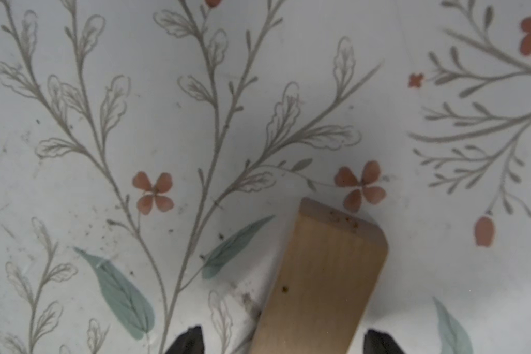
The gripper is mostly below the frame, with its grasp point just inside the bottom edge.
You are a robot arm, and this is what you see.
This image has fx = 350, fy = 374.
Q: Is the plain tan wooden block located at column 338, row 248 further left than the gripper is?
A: no
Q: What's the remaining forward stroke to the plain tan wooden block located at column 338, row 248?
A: 0.7 cm more.
